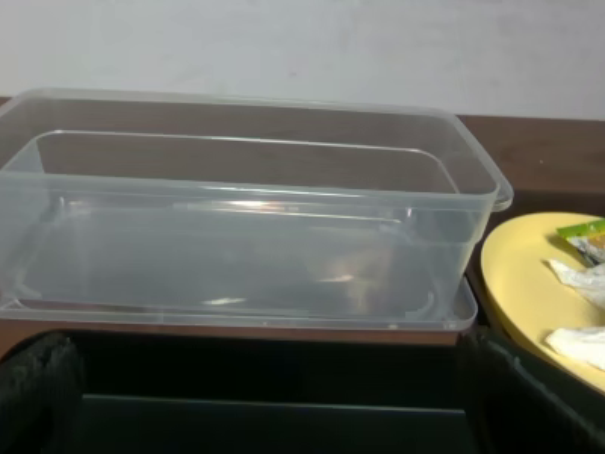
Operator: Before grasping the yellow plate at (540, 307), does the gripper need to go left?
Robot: Nope
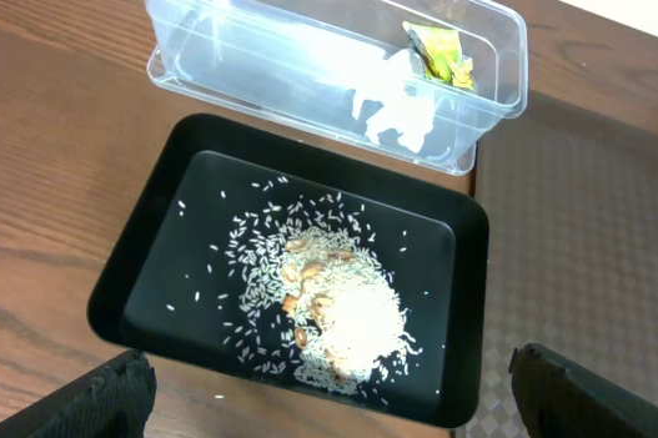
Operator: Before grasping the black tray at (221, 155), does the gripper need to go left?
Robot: Yep
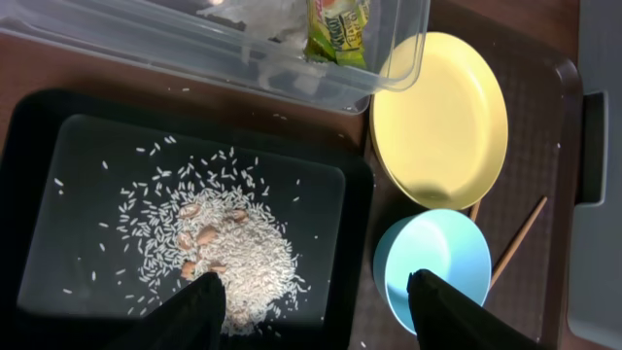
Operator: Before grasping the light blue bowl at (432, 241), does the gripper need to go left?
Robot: Nope
